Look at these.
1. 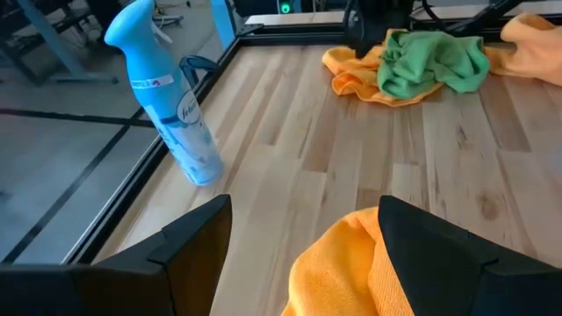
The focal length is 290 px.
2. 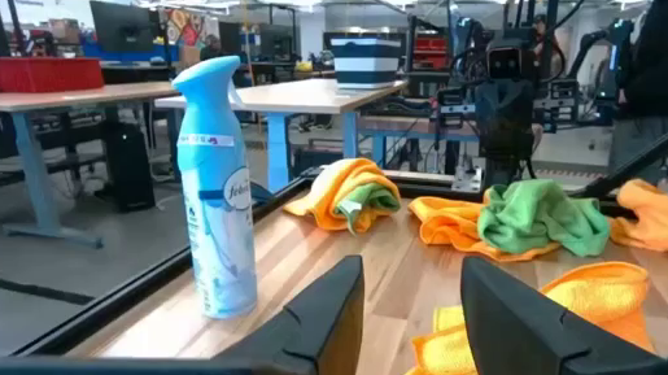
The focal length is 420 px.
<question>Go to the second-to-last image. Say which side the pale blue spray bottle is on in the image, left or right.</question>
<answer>left</answer>
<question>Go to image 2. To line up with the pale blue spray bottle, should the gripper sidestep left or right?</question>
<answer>left</answer>
